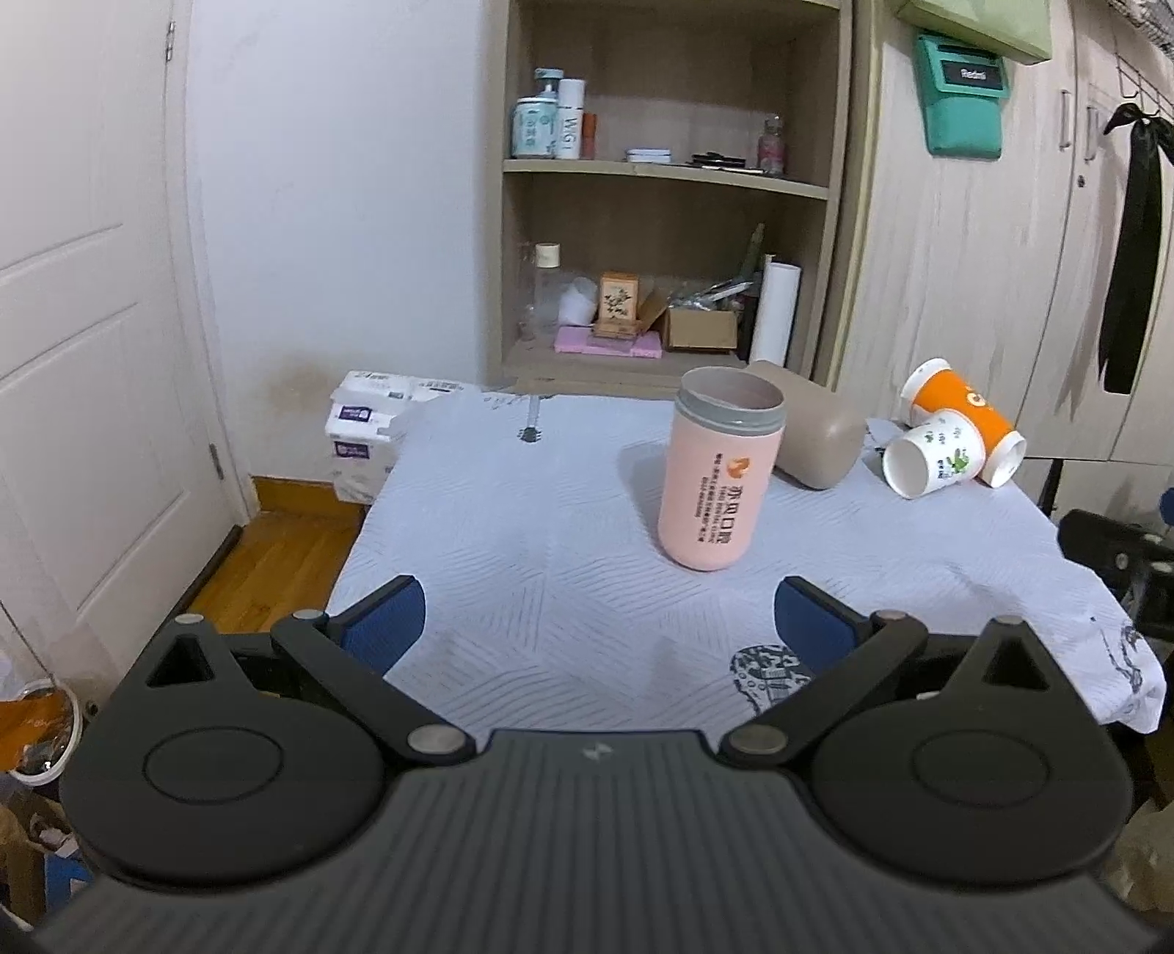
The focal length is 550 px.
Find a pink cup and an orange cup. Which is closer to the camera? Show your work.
Pink cup: pixel (727, 422), depth ≈ 27.2 cm
Orange cup: pixel (935, 389), depth ≈ 47.6 cm
Comparison: 27.2 < 47.6
Answer: pink cup
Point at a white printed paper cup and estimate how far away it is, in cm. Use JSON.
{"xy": [943, 452], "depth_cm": 38.7}
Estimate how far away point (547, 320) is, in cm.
92.9
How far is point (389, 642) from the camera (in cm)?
11.8
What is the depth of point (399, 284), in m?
1.10
